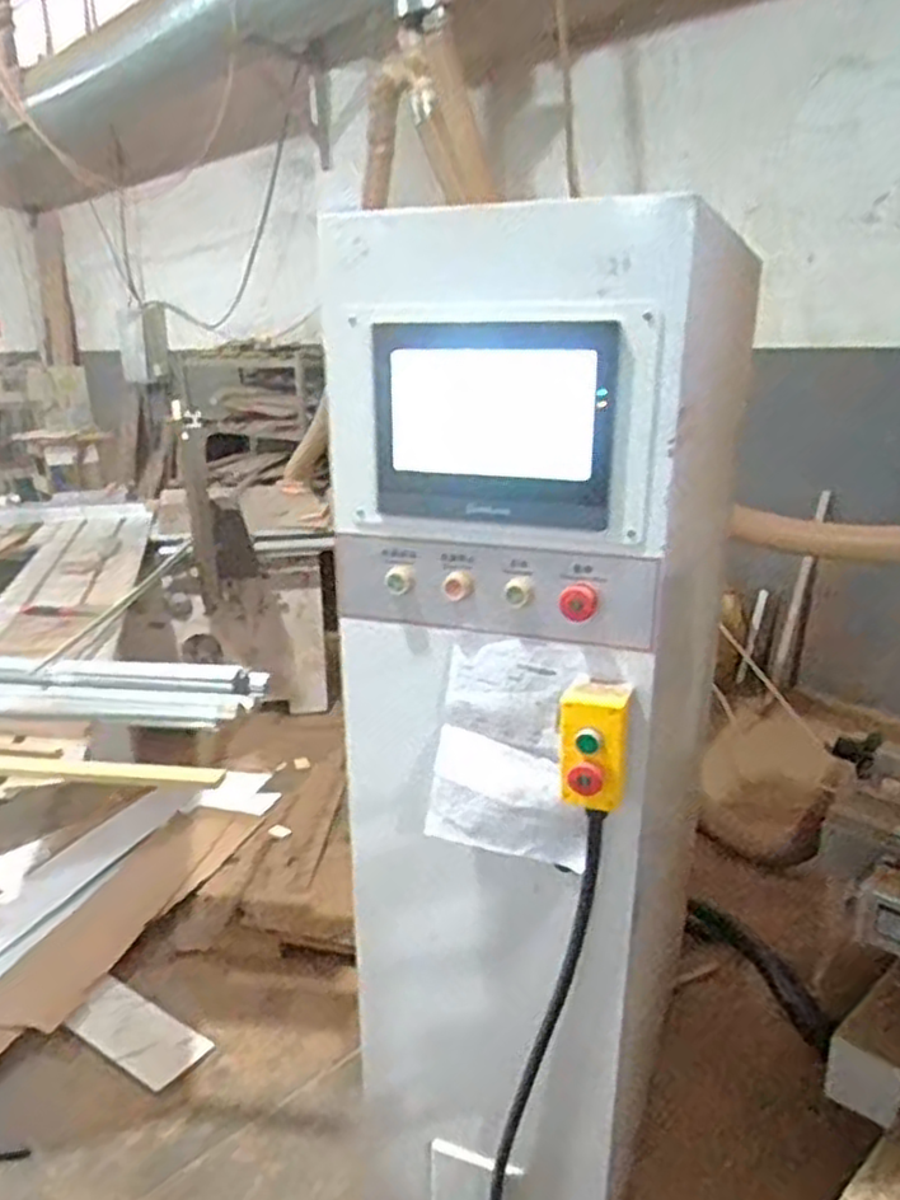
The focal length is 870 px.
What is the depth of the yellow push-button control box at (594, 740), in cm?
99.5
